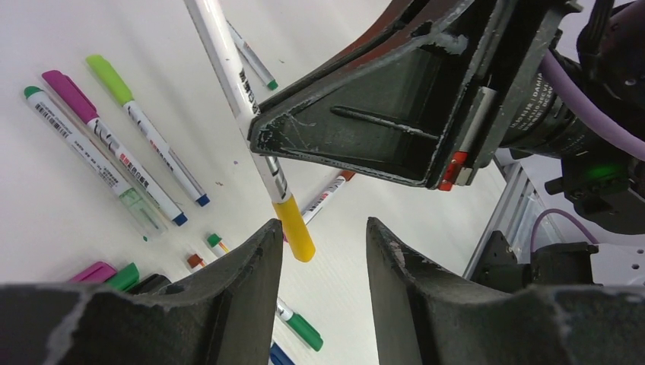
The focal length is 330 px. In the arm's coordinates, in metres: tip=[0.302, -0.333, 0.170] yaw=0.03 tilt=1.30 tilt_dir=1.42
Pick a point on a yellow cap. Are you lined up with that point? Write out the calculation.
Yellow cap: at (299, 239)
Where the gripper would land if lowered vertically: (300, 233)
Gap right in the image ≈ 0.001 m
Gap up in the image ≈ -0.002 m
Image right, in the arm's axes = (cos(yaw), sin(yaw)) = (cos(0.03), sin(0.03)) = (1.000, 0.030)
Image up, in the arm's axes = (-sin(yaw), cos(yaw)) = (-0.030, 1.000)
Move = gap right * image right + gap up * image up = 0.001 * (1.000, 0.030) + (-0.002) * (-0.030, 1.000) = (0.001, -0.002) m
Target = tip + move = (0.302, -0.333) + (0.001, -0.002) = (0.303, -0.335) m
Distance to move = sqrt(0.001^2 + (-0.002)^2) = 0.002 m
Lined up (within 0.02 m)? 0.002 < 0.02, so yes
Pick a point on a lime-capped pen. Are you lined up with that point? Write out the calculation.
Lime-capped pen: at (101, 68)
Where the gripper would land if lowered vertically: (300, 233)
Gap right in the image ≈ -0.111 m
Gap up in the image ≈ 0.137 m
Image right, in the arm's axes = (cos(yaw), sin(yaw)) = (cos(0.03), sin(0.03)) = (1.000, 0.030)
Image up, in the arm's axes = (-sin(yaw), cos(yaw)) = (-0.030, 1.000)
Move = gap right * image right + gap up * image up = -0.111 * (1.000, 0.030) + 0.137 * (-0.030, 1.000) = (-0.115, 0.134) m
Target = tip + move = (0.302, -0.333) + (-0.115, 0.134) = (0.187, -0.199) m
Distance to move = sqrt((-0.115)^2 + 0.134^2) = 0.177 m
Lined up (within 0.02 m)? 0.177 >= 0.02, so no
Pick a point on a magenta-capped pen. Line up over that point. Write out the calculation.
Magenta-capped pen: at (59, 81)
Where the gripper would land if lowered vertically: (300, 233)
Gap right in the image ≈ -0.132 m
Gap up in the image ≈ 0.115 m
Image right, in the arm's axes = (cos(yaw), sin(yaw)) = (cos(0.03), sin(0.03)) = (1.000, 0.030)
Image up, in the arm's axes = (-sin(yaw), cos(yaw)) = (-0.030, 1.000)
Move = gap right * image right + gap up * image up = -0.132 * (1.000, 0.030) + 0.115 * (-0.030, 1.000) = (-0.135, 0.111) m
Target = tip + move = (0.302, -0.333) + (-0.135, 0.111) = (0.167, -0.222) m
Distance to move = sqrt((-0.135)^2 + 0.111^2) = 0.175 m
Lined up to begin with (within 0.02 m)? 0.175 >= 0.02, so no
